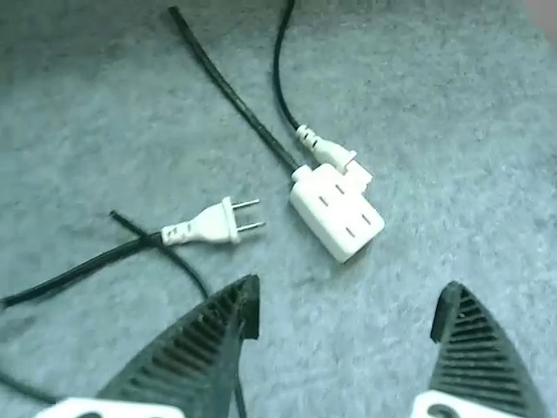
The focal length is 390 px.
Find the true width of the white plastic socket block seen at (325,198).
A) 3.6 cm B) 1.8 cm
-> A)
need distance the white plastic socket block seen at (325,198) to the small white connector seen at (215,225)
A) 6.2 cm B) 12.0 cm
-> A)
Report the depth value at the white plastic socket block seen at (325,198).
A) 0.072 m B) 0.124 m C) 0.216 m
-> C)
